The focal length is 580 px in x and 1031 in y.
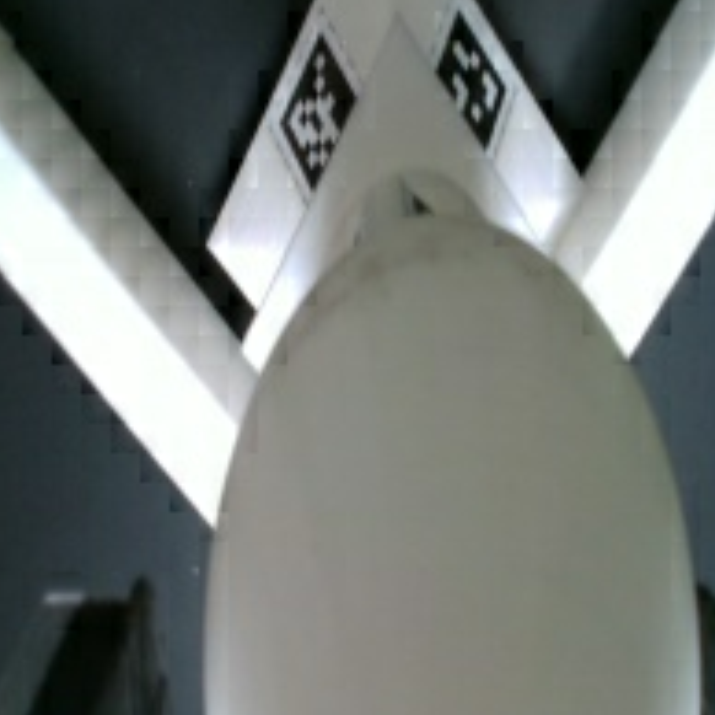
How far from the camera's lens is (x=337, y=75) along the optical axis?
0.168 metres

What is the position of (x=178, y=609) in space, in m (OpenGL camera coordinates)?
(-0.067, -0.053, -0.223)

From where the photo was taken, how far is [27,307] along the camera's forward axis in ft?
0.649

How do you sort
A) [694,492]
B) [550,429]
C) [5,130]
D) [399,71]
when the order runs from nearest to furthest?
1. [550,429]
2. [399,71]
3. [5,130]
4. [694,492]

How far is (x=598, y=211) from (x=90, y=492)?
0.589 feet

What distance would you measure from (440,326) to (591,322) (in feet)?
0.061

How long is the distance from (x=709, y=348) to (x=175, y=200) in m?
0.186

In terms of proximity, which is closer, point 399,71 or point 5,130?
point 399,71

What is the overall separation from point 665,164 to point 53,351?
7.67 inches

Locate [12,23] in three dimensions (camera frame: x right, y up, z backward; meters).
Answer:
(-0.104, 0.057, -0.179)

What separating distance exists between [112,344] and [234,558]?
0.105 m

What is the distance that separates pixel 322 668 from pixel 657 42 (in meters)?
0.167

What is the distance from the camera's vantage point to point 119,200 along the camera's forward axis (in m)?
0.181

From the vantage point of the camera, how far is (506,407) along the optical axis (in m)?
0.064

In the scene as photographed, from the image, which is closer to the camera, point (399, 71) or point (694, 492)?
point (399, 71)

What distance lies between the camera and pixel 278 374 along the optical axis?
0.236 feet

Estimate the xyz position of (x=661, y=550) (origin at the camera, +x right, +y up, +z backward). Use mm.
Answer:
(36, -13, -67)

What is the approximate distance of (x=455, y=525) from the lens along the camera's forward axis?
6.5 cm

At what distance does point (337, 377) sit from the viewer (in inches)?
2.63

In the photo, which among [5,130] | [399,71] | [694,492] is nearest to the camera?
[399,71]

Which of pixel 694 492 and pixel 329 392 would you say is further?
pixel 694 492

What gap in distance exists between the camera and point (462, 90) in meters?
0.166

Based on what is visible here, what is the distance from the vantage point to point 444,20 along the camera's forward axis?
0.165 metres
